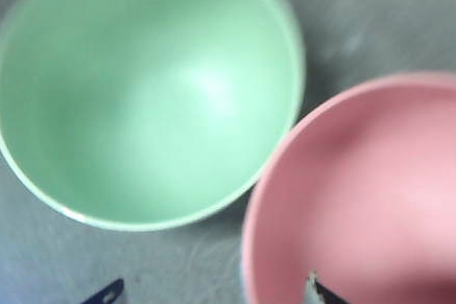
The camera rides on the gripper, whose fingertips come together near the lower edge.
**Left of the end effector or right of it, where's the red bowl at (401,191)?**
right

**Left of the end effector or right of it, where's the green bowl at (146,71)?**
left

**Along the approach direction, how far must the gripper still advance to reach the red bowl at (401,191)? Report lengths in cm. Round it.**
12

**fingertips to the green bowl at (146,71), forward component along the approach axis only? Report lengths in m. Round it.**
0.19

